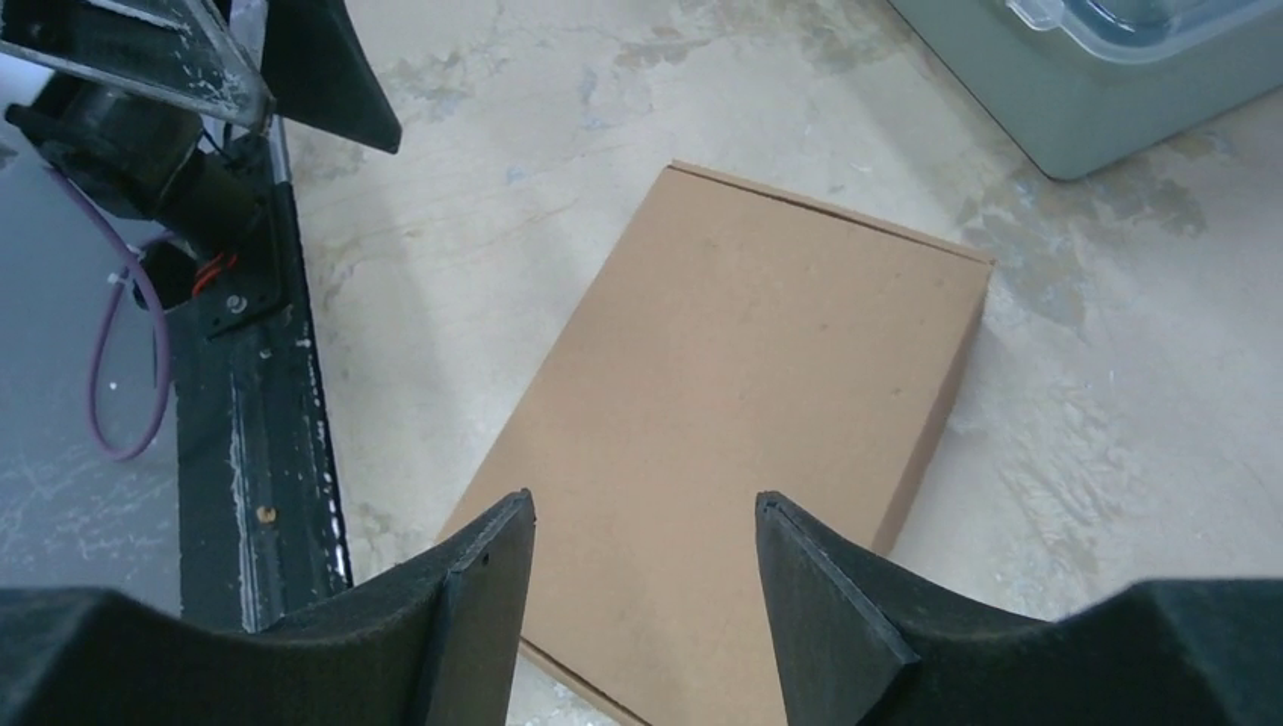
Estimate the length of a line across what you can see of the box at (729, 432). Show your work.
Physical size ≈ 26.1 cm
Edge pixels: (575, 689), (860, 216)
Size in pixels = √((860 - 575)² + (689 - 216)²) = 552 px
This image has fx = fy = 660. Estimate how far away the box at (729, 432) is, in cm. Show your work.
Depth = focal length · physical size / size in pixels = 660 · 26.1 / 552 = 31.2 cm
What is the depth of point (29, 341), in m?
0.543
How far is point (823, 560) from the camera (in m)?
0.096
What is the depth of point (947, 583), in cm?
31.4
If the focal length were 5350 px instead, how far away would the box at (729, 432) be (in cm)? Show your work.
Depth = focal length · physical size / size in pixels = 5350 · 26.1 / 552 = 253.0 cm
